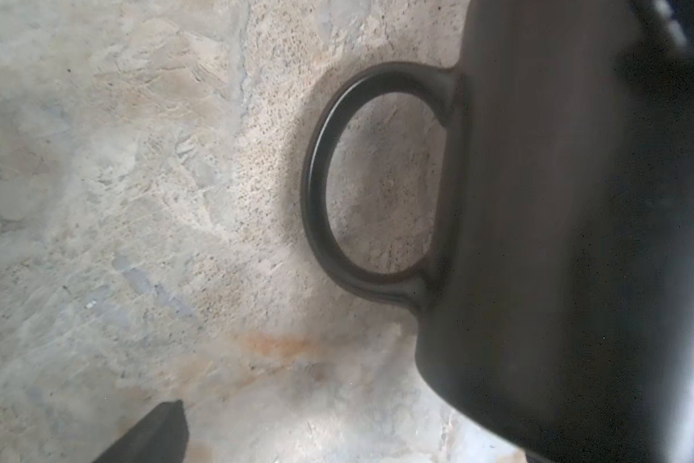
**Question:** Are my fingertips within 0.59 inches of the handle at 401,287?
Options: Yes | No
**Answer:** No

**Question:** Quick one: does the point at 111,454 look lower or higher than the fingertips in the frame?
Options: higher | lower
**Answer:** lower

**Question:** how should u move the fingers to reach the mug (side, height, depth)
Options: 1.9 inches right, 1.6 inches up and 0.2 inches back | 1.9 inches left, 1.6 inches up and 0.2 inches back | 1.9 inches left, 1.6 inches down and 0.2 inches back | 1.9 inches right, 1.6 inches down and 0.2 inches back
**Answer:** 1.9 inches right, 1.6 inches up and 0.2 inches back

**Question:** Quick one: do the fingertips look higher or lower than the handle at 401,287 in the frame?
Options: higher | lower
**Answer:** lower

